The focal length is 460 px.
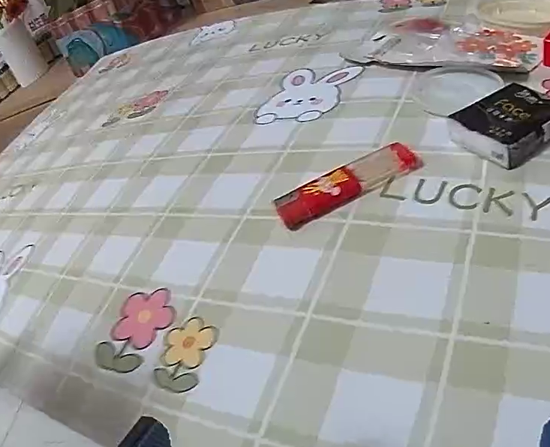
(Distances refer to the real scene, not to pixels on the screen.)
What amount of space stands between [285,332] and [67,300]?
166mm

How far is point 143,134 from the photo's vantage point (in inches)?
16.89

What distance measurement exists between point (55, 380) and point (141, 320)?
0.066 m

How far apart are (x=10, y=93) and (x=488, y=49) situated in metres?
1.367

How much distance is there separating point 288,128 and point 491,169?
153 mm

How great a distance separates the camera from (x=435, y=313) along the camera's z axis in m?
0.186

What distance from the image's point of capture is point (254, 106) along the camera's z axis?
0.384 m

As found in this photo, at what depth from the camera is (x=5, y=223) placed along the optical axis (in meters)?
0.424

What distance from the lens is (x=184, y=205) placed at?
1.020ft

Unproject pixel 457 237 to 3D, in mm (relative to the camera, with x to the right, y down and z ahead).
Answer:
(88, 5, 211)

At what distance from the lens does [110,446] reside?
0.634 ft

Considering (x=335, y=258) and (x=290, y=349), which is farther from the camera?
(x=335, y=258)

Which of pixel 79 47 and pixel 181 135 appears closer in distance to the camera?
pixel 181 135

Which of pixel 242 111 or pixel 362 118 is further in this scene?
pixel 242 111

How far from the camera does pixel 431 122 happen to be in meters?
0.288

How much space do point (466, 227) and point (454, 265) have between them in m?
0.025

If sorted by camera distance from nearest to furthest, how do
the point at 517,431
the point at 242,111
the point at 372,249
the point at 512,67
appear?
1. the point at 517,431
2. the point at 372,249
3. the point at 512,67
4. the point at 242,111

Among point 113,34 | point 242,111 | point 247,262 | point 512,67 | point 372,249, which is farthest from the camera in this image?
point 113,34

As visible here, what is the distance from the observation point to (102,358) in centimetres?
23.6

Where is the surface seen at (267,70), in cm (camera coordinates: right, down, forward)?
(-1.1, -15.1, 43.8)

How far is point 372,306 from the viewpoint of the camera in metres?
0.200

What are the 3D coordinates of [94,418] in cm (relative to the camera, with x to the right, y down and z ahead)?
(-9.6, 9.4, 20.8)

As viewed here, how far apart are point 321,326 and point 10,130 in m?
1.268
